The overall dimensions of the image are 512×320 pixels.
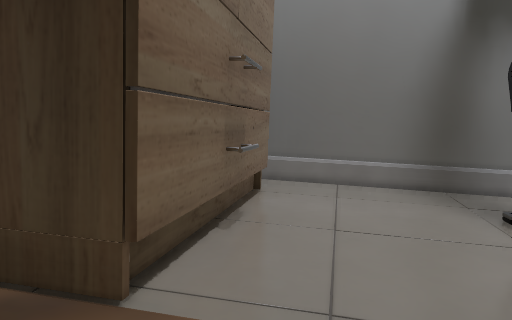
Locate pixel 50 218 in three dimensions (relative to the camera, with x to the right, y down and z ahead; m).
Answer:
(-0.280, 0.080, 0.514)

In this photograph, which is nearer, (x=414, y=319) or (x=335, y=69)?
(x=414, y=319)

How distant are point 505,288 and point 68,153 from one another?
680 mm

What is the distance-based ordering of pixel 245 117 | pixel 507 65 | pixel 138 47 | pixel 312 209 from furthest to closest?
pixel 507 65
pixel 312 209
pixel 245 117
pixel 138 47

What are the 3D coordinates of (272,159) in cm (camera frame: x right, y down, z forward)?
(6.9, -0.2, 158.7)

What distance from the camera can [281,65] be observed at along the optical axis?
1556 millimetres

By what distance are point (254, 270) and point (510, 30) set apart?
1.353 meters

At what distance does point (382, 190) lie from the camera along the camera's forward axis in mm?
1443

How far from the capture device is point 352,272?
632 millimetres

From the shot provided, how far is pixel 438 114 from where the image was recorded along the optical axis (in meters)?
1.443

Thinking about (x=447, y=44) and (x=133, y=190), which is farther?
(x=447, y=44)

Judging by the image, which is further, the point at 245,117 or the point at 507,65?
the point at 507,65

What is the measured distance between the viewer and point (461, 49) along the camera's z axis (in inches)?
55.33

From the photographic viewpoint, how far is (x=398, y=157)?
1489 millimetres

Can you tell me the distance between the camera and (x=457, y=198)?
1343 mm

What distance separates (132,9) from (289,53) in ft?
3.770

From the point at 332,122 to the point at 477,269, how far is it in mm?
935

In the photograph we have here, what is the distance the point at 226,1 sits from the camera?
78.8cm

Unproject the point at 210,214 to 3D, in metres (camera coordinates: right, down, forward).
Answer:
(-0.110, 0.132, 0.912)

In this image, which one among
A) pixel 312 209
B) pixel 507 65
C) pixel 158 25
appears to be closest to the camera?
pixel 158 25

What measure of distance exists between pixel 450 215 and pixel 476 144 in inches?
19.62

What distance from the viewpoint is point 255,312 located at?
48.6 cm

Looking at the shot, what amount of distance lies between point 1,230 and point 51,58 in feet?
0.834
